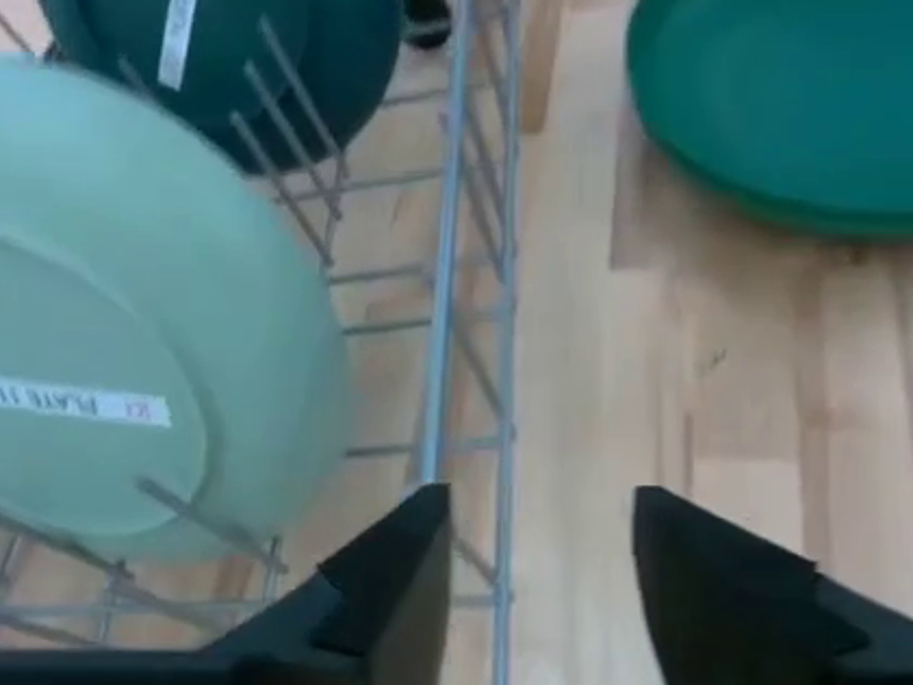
In which lateral direction, left or right, does the large dark green glossy plate at pixel 129,40 sit relative to the gripper?
left
Along the approach vector, what's the offset from the TCP to the top green plate at pixel 866,107? Use cm. Leave out the unit.
30.1
Would the hand remain short of the large dark green glossy plate at pixel 129,40 following a 72 centimetres forward move along its axis? Answer yes or no.
no
What's the move from fingertips to the teal plate at pixel 74,317, per gripper axis? Use cm. Leave out the unit. Positive means right and down and forward.
[-12.9, -0.7, +10.4]
How far apart sideways are the gripper tips and the top green plate at pixel 866,107, and in what direction? Use cm. Leave out the unit. Use signs: + is right.
+19.4
Along the gripper frame's vertical axis, how far is the top green plate at pixel 866,107 from where the gripper points? Use cm. Leave out the unit. Use signs: + is down.
-7.3
